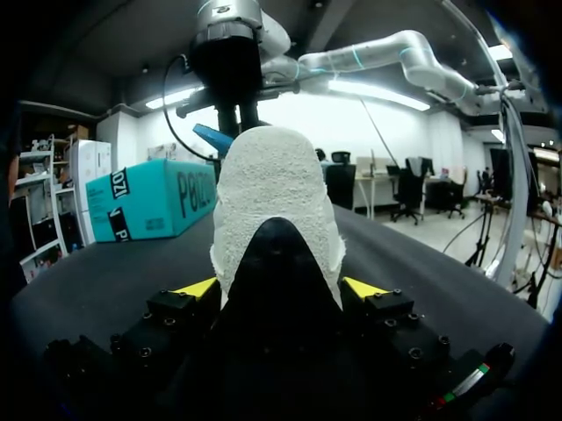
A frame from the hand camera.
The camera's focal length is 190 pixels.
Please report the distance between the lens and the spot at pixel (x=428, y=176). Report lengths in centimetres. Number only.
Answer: 292.3
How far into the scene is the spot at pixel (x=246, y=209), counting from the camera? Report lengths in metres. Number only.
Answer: 0.086
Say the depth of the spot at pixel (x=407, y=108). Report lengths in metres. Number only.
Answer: 3.056
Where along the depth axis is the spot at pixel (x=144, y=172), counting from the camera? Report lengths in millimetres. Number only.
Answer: 288
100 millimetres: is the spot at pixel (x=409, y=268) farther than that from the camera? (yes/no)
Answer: yes
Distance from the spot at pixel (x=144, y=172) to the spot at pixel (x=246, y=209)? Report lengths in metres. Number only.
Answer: 0.336
